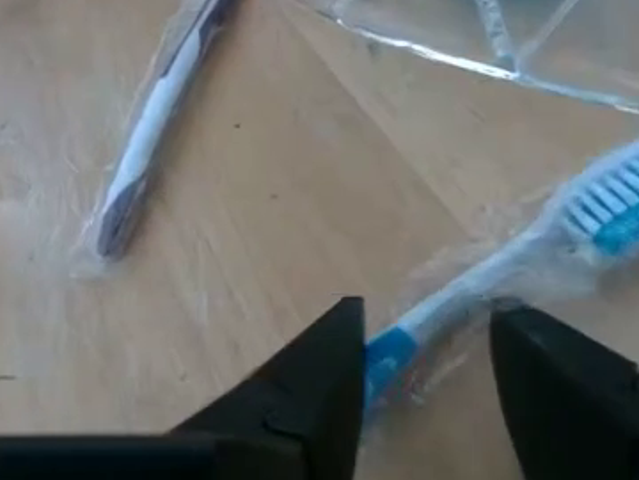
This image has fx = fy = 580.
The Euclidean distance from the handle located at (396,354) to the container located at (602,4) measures 0.094 meters.
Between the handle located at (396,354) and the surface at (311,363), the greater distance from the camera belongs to the handle located at (396,354).
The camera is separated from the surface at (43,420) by 0.159 meters.
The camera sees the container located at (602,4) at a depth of 0.127 meters.
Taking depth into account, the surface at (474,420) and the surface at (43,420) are 0.116 meters apart.
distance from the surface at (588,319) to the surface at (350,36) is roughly 0.109 meters
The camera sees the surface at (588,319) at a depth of 0.100 meters.
